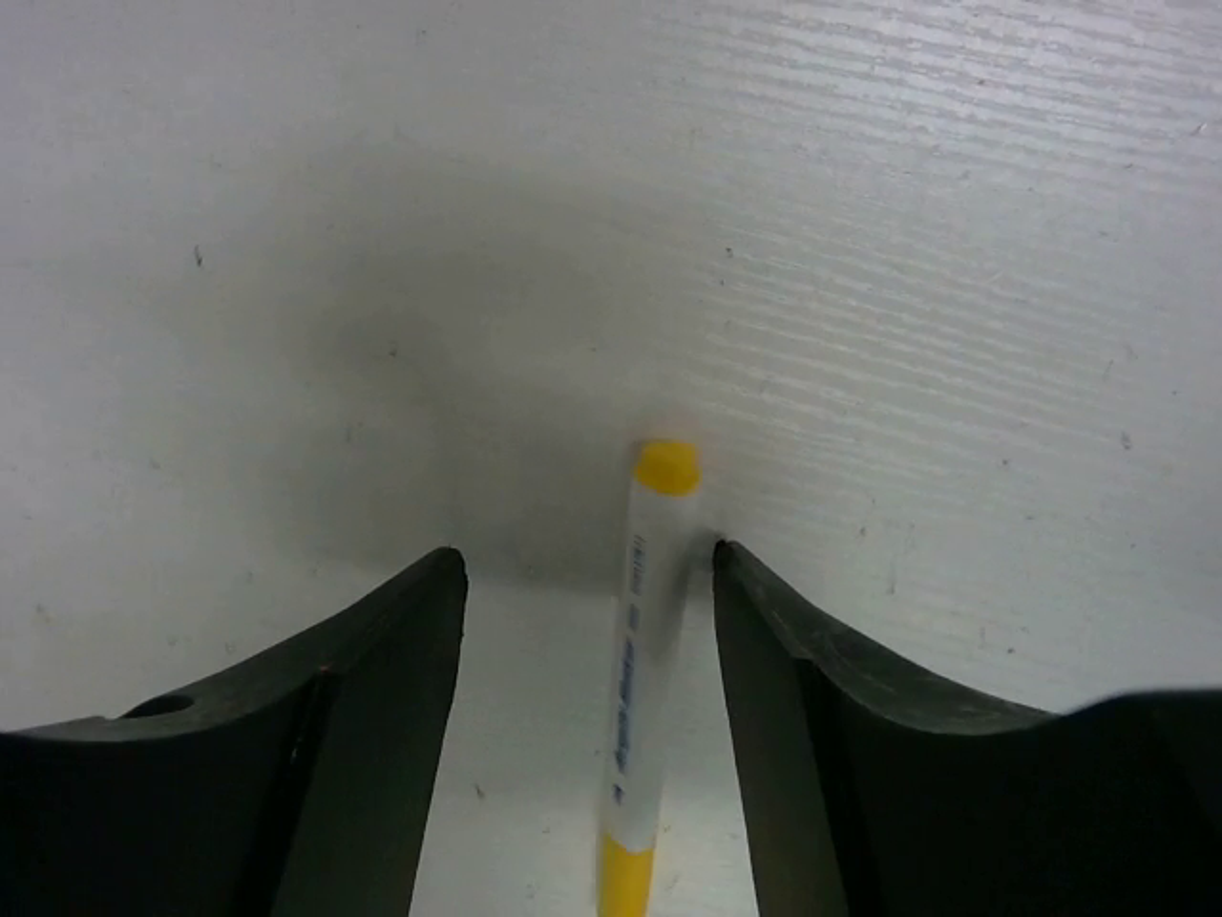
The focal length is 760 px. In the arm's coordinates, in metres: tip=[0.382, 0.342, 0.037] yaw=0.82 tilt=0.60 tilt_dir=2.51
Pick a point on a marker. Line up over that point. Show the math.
Marker: pixel (652, 593)
Spot straight below the gripper: (589, 557)
Gap right in the image ≈ 0.012 m
Gap up in the image ≈ -0.008 m
Image right, in the arm's axes = (cos(yaw), sin(yaw)) = (cos(0.82), sin(0.82)) = (0.682, 0.731)
Image up, in the arm's axes = (-sin(yaw), cos(yaw)) = (-0.731, 0.682)
Move = gap right * image right + gap up * image up = 0.012 * (0.682, 0.731) + (-0.008) * (-0.731, 0.682) = (0.014, 0.003) m
Goal = tip + move = (0.382, 0.342) + (0.014, 0.003) = (0.396, 0.345) m
Distance to move = sqrt(0.014^2 + 0.003^2) = 0.014 m
Lined up to begin with (within 0.02 m)? 0.014 < 0.02, so yes
